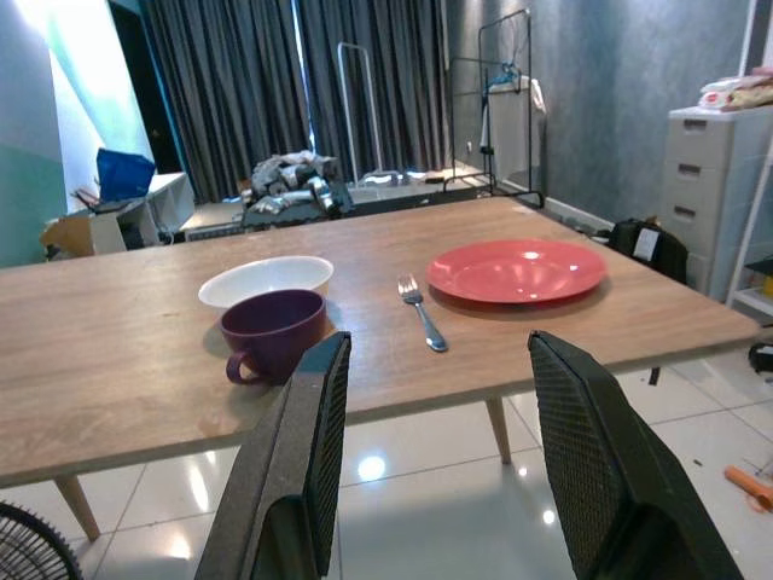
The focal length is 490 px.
Would a 100 millimetres slot accommodate the dark maroon cup at (283,337) widthwise? Reply YES or NO.
YES
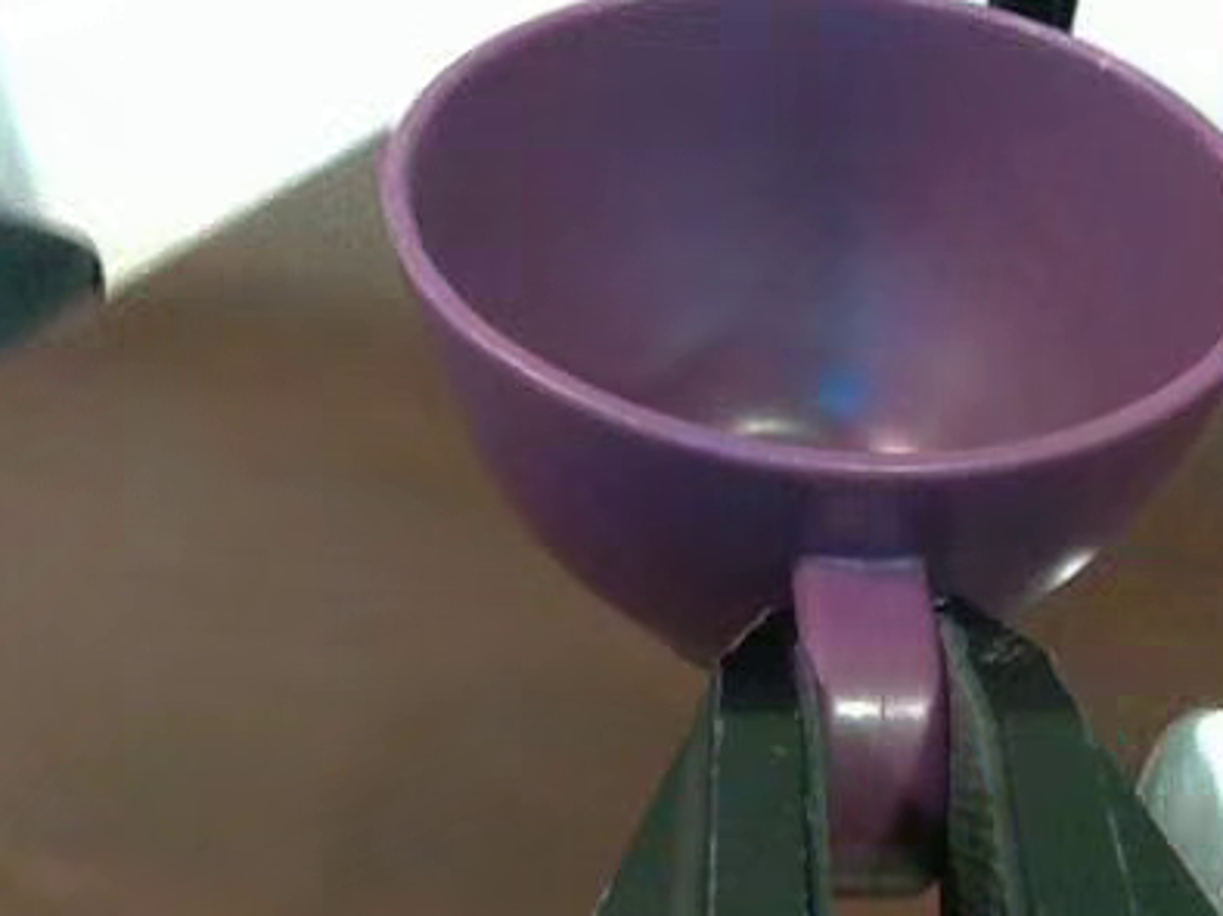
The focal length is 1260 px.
Would a 100 millimetres slot accommodate the purple cup at (833,296) widthwise? Reply YES or NO.
YES
